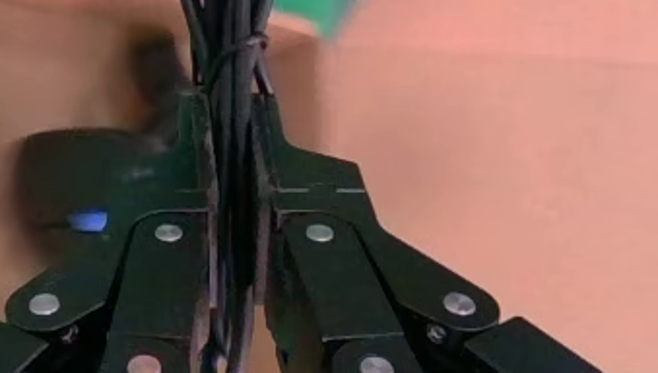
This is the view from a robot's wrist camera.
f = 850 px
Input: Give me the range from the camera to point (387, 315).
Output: 10.2 centimetres.
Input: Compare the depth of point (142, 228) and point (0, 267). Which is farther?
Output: Point (0, 267).
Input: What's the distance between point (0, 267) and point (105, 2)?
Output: 12.0 centimetres.
